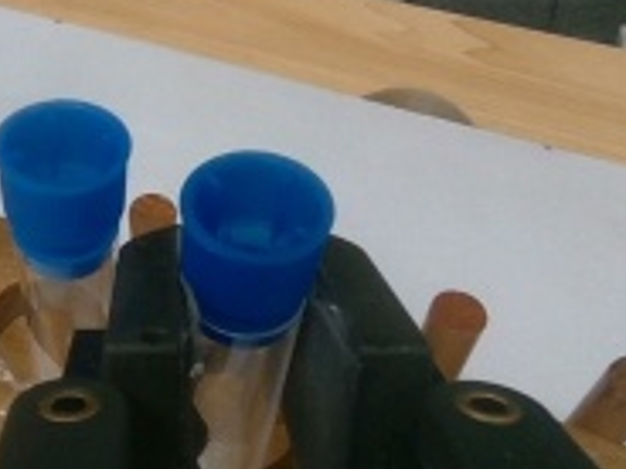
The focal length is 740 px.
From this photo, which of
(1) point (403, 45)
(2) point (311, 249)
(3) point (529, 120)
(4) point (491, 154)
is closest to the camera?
(2) point (311, 249)

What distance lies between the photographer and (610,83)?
0.34 meters

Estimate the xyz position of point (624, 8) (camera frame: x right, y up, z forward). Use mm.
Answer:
(548, 409, 1486)

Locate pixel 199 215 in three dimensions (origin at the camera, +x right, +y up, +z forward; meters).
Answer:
(-0.011, 0.002, 0.068)

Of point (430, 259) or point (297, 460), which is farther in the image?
point (430, 259)

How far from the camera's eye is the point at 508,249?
0.25 m

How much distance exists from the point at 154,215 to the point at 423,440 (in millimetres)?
80

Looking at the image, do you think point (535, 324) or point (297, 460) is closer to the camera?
point (297, 460)

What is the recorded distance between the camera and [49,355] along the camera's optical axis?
9.3 cm

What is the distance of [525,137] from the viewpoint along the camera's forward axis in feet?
1.02

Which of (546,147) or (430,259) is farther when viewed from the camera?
(546,147)

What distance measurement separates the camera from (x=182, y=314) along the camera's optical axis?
0.251 feet

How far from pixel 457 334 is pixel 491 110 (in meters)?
0.20

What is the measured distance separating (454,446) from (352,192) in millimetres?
193

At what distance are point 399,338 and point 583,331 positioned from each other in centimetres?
16.7

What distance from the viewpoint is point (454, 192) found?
0.858 feet

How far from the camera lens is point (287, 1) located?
1.192ft

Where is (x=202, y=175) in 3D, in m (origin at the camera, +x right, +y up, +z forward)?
(-0.010, 0.006, 0.068)

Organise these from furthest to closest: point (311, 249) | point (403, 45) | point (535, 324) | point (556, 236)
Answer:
1. point (403, 45)
2. point (556, 236)
3. point (535, 324)
4. point (311, 249)

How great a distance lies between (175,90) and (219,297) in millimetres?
227

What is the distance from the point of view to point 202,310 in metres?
0.07

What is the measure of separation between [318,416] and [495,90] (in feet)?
0.88

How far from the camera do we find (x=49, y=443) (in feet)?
0.20
